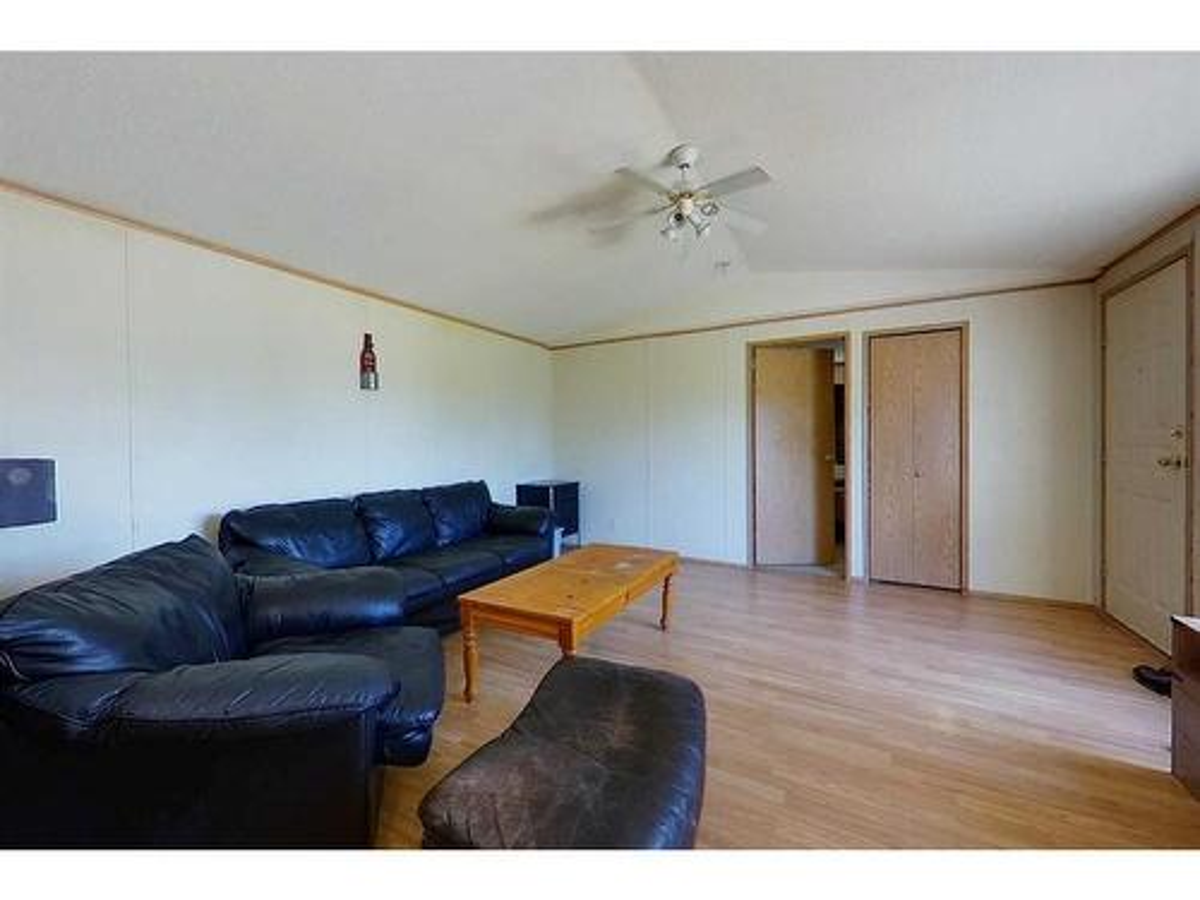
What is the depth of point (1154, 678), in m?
2.29
